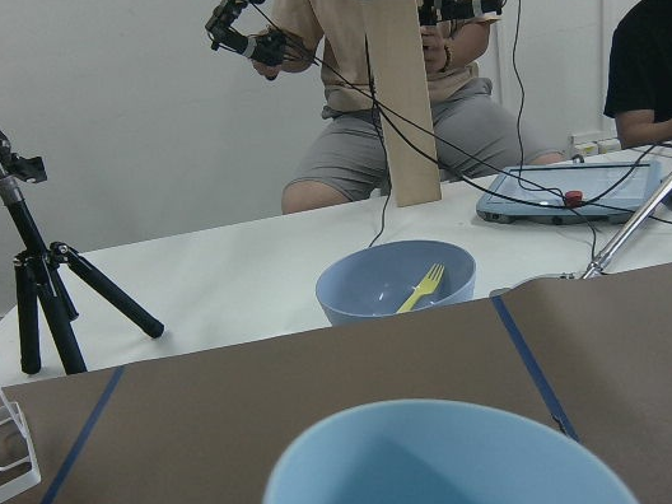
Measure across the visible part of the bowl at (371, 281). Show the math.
True span ≈ 19.5 cm
Edges: (315, 293), (474, 263)
Span in the image = √((474 − 315)² + (293 − 263)²) = 162 px
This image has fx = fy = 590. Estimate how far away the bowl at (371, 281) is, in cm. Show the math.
Depth = focal length × true span / span in the image = 590 × 19.5 / 162 = 71.0 cm
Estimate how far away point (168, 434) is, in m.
0.508
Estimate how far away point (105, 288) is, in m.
0.802
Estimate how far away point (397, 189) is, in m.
1.172
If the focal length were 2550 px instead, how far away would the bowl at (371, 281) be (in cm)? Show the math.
Depth = focal length × true span / span in the image = 2550 × 19.5 / 162 = 306.9 cm
